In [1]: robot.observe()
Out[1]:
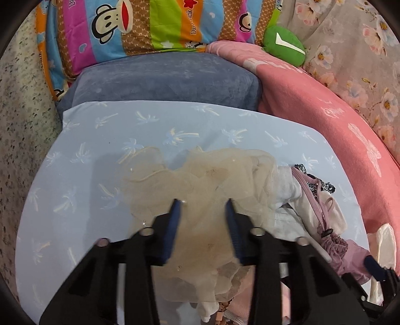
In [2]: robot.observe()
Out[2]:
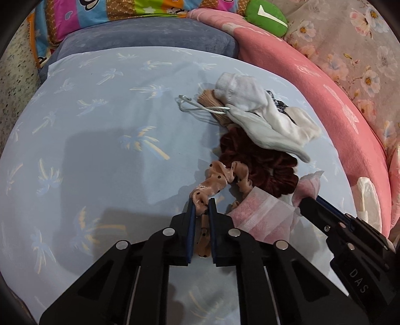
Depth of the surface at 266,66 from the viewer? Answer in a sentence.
From where the picture was taken, the surface at 266,66 is about 46 centimeters away.
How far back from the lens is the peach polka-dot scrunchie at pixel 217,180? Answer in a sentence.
In this image, the depth of the peach polka-dot scrunchie at pixel 217,180 is roughly 12 centimeters.
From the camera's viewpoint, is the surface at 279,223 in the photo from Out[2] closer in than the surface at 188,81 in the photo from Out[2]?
yep
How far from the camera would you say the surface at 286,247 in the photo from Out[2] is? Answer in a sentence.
Judging by eye, the surface at 286,247 in the photo from Out[2] is 6 centimeters from the camera.
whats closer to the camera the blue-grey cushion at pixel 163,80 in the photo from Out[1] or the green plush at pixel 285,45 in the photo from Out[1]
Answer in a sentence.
Between the blue-grey cushion at pixel 163,80 in the photo from Out[1] and the green plush at pixel 285,45 in the photo from Out[1], the one that comes first in depth is the blue-grey cushion.
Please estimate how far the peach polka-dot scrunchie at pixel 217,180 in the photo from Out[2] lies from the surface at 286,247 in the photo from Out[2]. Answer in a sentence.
The distance of the peach polka-dot scrunchie at pixel 217,180 in the photo from Out[2] from the surface at 286,247 in the photo from Out[2] is about 7 centimeters.
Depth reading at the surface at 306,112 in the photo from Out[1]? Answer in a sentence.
The estimated depth of the surface at 306,112 in the photo from Out[1] from the camera is 41 centimeters.
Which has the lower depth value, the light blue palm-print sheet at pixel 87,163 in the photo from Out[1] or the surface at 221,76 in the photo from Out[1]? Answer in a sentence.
In the depth comparison of the light blue palm-print sheet at pixel 87,163 in the photo from Out[1] and the surface at 221,76 in the photo from Out[1], the closer one is the light blue palm-print sheet at pixel 87,163 in the photo from Out[1].
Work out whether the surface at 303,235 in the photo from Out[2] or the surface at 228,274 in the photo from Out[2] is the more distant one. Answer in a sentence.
Comparing the surface at 228,274 in the photo from Out[2] and the surface at 303,235 in the photo from Out[2], the more distant object is the surface at 303,235 in the photo from Out[2].
